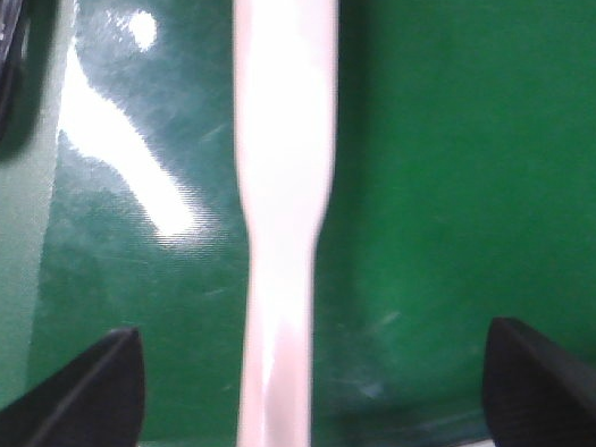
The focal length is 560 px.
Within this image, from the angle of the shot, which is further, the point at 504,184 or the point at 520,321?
the point at 504,184

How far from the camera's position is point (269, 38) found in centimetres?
21.1

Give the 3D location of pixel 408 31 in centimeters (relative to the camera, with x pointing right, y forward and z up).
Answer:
(5.3, 26.9, 9.2)

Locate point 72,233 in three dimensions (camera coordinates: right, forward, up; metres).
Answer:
(-0.106, 0.268, -0.005)

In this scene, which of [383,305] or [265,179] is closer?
[265,179]

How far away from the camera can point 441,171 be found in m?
0.27

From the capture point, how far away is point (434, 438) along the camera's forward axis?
0.27 m

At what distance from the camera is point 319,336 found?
0.27 metres

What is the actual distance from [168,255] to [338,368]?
0.321 feet

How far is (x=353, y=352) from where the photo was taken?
27.1 cm

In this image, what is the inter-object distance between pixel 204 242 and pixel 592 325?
0.19 metres

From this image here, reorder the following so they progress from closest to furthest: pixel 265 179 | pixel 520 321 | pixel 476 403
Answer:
pixel 520 321, pixel 265 179, pixel 476 403

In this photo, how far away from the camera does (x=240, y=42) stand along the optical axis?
21.4cm

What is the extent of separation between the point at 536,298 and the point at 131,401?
22.3cm

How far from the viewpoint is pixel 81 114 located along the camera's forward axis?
26.8 centimetres

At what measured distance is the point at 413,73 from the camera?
269 mm

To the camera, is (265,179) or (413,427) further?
(413,427)

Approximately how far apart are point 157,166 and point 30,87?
0.07 meters

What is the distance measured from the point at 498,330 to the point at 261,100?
121 millimetres

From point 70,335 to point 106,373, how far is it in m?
0.19

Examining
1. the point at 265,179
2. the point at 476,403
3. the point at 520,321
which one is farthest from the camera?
the point at 476,403

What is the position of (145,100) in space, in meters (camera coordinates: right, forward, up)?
(-0.072, 0.268, 0.058)

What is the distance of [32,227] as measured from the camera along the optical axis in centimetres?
26.8
